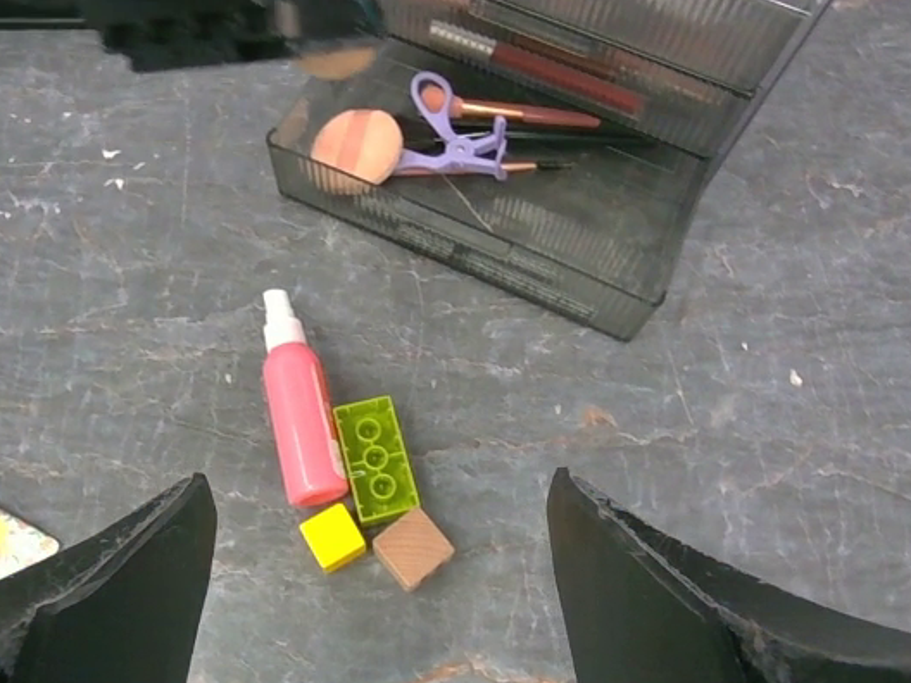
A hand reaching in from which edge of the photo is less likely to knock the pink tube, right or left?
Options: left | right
right
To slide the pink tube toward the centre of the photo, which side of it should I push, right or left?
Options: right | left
left
